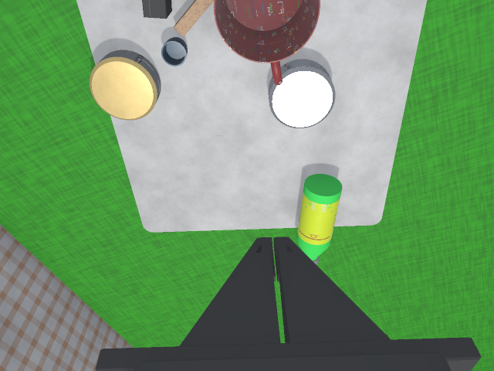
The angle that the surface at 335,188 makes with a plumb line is 0 degrees.
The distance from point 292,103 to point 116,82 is 0.223 m.
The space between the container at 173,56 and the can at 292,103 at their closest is 0.111 m.
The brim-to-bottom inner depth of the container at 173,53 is 0.019 m.
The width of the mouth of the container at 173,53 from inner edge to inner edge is 0.027 m.
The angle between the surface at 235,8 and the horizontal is 0 degrees.
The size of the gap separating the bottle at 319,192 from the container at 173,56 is 0.246 m.
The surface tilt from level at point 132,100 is 0 degrees.
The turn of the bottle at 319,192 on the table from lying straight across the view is 89 degrees.
